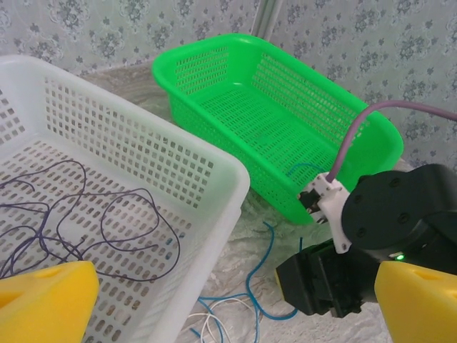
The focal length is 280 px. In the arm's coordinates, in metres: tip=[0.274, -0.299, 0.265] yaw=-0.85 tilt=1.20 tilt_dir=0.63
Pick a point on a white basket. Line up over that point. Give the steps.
White basket: at (58, 117)
Going straight down, the gripper lands: below the picture
Gap right in the picture ≈ -0.205 m
Gap up in the picture ≈ 0.272 m
Picture right, in the arm's axes = (cos(yaw), sin(yaw)) = (cos(-0.85), sin(-0.85)) = (0.660, -0.751)
Picture up, in the arm's axes = (-sin(yaw), cos(yaw)) = (0.751, 0.660)
Move = gap right · picture right + gap up · picture up = -0.205 · (0.660, -0.751) + 0.272 · (0.751, 0.660) = (0.069, 0.333) m
New position = tip + move = (0.274, -0.299) + (0.069, 0.333) = (0.343, 0.034) m
Distance to move = √(0.069² + 0.333²) = 0.340 m
Lined up already (within 0.02 m)? 0.340 ≥ 0.02, so no
